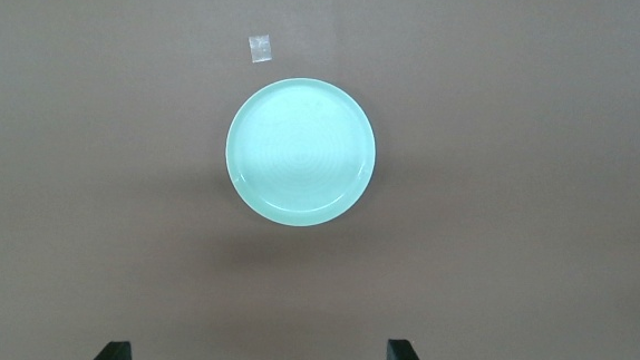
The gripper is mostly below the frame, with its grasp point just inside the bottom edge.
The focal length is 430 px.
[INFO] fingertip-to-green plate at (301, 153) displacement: Right 0.028 m, up 0.070 m, forward 0.390 m.
